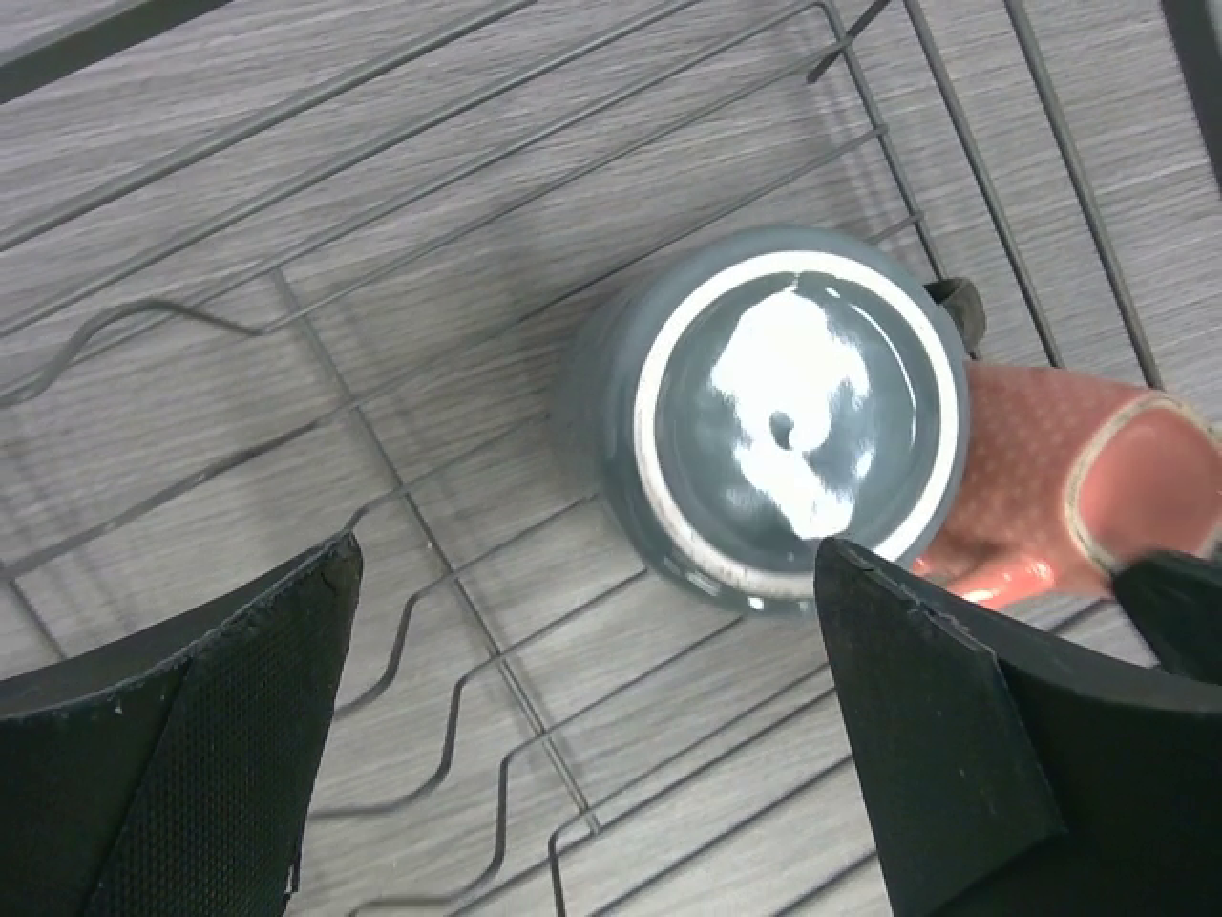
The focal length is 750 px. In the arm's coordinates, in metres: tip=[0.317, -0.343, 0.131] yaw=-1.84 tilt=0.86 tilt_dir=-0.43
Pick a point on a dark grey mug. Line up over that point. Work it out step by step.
Dark grey mug: at (760, 402)
Spot straight below the gripper: (539, 504)
Gap right in the picture ≈ 0.034 m
Gap up in the picture ≈ 0.031 m
Picture right, in the arm's axes = (cos(yaw), sin(yaw)) = (cos(-1.84), sin(-1.84)) = (-0.266, -0.964)
Picture up, in the arm's axes = (-sin(yaw), cos(yaw)) = (0.964, -0.266)
Move = gap right · picture right + gap up · picture up = 0.034 · (-0.266, -0.964) + 0.031 · (0.964, -0.266) = (0.021, -0.041) m
Target = tip + move = (0.317, -0.343) + (0.021, -0.041) = (0.338, -0.384) m
Distance to move = √(0.021² + (-0.041)²) = 0.046 m
Lined up before moving (within 0.02 m)? 0.046 ≥ 0.02, so no
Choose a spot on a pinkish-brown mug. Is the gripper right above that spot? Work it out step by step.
Pinkish-brown mug: at (1093, 472)
Spot straight below the gripper: (539, 504)
Gap right in the picture ≈ 0.111 m
Gap up in the picture ≈ 0.016 m
Picture right, in the arm's axes = (cos(yaw), sin(yaw)) = (cos(-1.84), sin(-1.84)) = (-0.266, -0.964)
Picture up, in the arm's axes = (-sin(yaw), cos(yaw)) = (0.964, -0.266)
Move = gap right · picture right + gap up · picture up = 0.111 · (-0.266, -0.964) + 0.016 · (0.964, -0.266) = (-0.014, -0.111) m
Target = tip + move = (0.317, -0.343) + (-0.014, -0.111) = (0.303, -0.454) m
Distance to move = √((-0.014)² + (-0.111)²) = 0.112 m
Lined up (within 0.02 m)? 0.112 ≥ 0.02, so no
